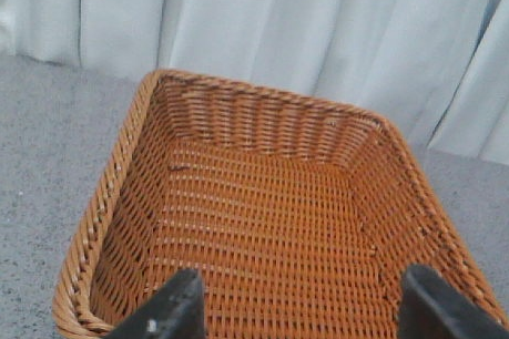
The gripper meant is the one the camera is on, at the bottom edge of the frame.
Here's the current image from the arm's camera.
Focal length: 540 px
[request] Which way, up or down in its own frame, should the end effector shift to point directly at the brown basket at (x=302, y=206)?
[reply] It's down.
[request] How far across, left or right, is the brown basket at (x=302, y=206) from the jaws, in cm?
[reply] My estimate is 0.6 centimeters to the right.
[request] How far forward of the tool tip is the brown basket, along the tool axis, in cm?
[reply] 32.7 centimeters from the fingertips.
